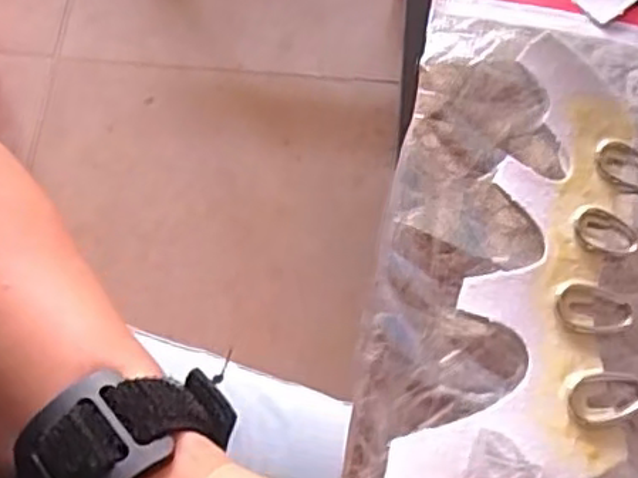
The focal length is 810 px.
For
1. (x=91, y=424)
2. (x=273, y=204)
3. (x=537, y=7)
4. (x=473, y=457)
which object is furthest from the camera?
(x=273, y=204)

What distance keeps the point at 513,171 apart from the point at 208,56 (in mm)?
967

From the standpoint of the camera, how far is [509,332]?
0.326 m

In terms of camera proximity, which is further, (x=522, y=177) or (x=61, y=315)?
(x=522, y=177)

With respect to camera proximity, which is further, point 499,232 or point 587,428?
point 499,232

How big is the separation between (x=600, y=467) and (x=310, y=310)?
2.438ft

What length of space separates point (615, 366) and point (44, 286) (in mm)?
216

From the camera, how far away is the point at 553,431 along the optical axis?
30.9 cm

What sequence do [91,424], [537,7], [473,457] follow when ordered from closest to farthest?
[91,424], [473,457], [537,7]

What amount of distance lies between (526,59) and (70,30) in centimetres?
101.7

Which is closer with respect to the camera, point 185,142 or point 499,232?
point 499,232

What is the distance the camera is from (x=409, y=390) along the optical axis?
1.045 feet

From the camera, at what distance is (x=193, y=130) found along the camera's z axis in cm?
117.9

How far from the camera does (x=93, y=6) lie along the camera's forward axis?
124.7cm

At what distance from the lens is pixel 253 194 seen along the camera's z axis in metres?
1.101

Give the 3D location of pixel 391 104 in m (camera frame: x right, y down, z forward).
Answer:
(0.108, -0.200, 1.191)

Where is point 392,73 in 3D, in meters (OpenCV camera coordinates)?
(0.112, -0.250, 1.203)

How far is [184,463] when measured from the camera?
0.220 meters

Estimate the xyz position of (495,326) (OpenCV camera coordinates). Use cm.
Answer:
(7.2, 3.5, 32.8)

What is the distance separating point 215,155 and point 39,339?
0.928 m

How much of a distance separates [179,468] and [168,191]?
0.911m

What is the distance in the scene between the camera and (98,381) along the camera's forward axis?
0.234 m

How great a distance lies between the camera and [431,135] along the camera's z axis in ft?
1.173
